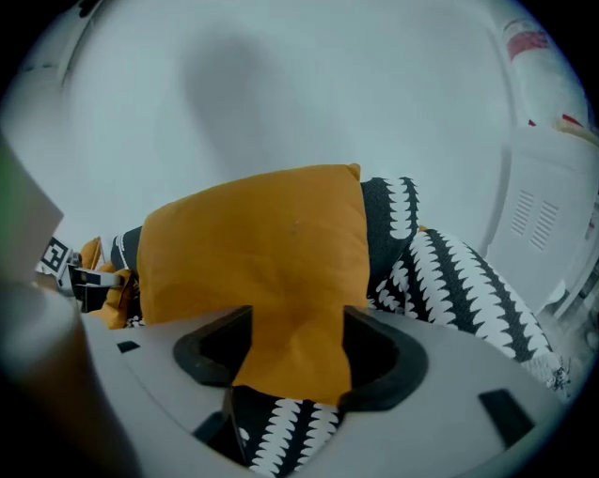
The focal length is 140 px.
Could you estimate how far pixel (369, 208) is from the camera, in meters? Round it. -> I'd say 0.25 m.
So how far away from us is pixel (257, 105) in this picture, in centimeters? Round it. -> Somewhere near 23 cm.
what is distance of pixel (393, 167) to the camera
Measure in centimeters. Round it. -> Estimated at 27 cm.
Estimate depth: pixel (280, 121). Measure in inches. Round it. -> About 10 in from the camera.
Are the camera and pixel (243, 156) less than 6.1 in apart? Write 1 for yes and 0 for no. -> 0
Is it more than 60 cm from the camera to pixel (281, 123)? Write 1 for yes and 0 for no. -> 0
